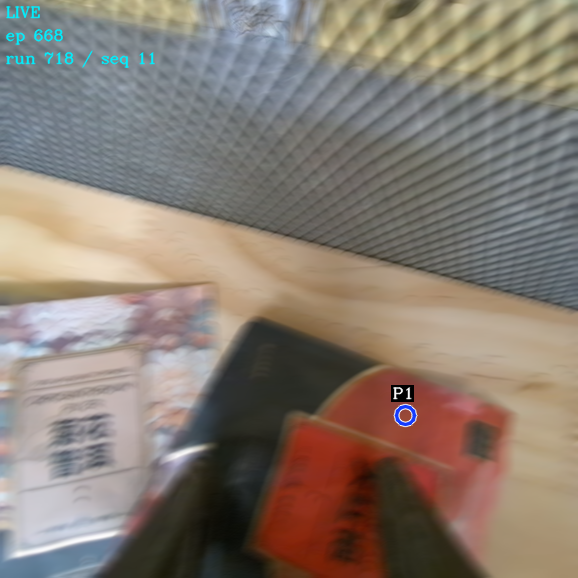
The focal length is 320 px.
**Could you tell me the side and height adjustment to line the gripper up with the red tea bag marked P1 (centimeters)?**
Right 3.4 centimetres, up 1.5 centimetres.

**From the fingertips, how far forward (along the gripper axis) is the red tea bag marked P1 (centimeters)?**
Approx. 0.8 centimetres.

